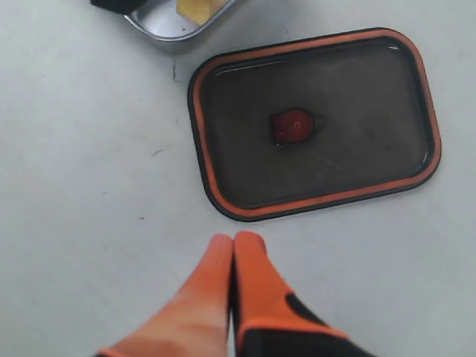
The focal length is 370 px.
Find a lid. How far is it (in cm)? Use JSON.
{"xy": [357, 89], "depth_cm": 34.8}
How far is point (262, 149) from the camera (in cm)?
33.7
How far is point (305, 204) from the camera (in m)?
0.326
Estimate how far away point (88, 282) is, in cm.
31.8
